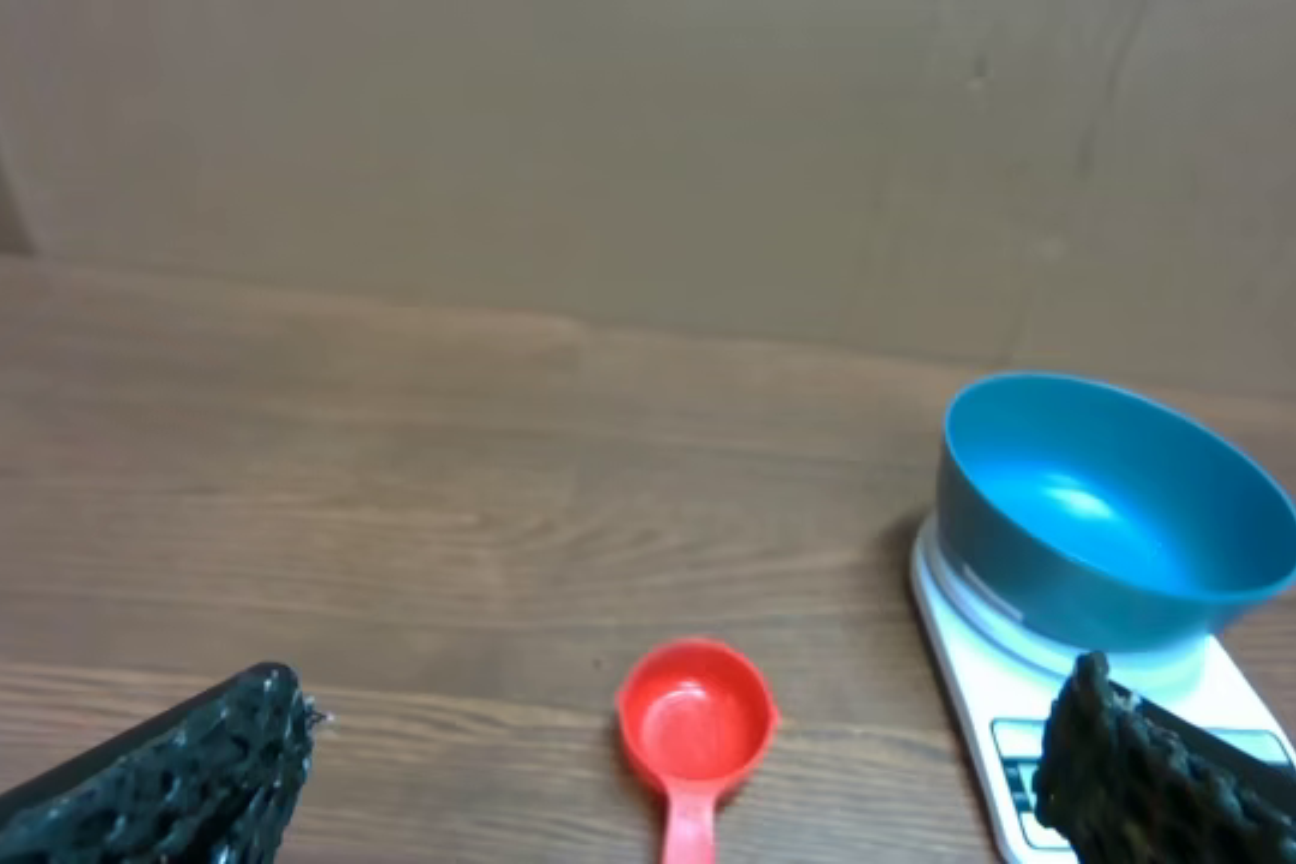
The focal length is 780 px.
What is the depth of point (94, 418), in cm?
47.1
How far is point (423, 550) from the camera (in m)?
0.417
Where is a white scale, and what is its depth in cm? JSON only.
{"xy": [1004, 663], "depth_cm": 37.4}
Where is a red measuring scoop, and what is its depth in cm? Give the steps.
Pixel: (694, 697)
Edges: (638, 770), (776, 723)
Span in the image = sqrt((776 - 638)^2 + (770 - 723)^2) = 146 px
Real span: about 6.0 cm
Depth = focal length * real span / span in the image = 780 * 6.0 / 146 = 32.1 cm
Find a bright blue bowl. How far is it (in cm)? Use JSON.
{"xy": [1126, 531], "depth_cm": 43.9}
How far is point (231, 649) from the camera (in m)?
0.353
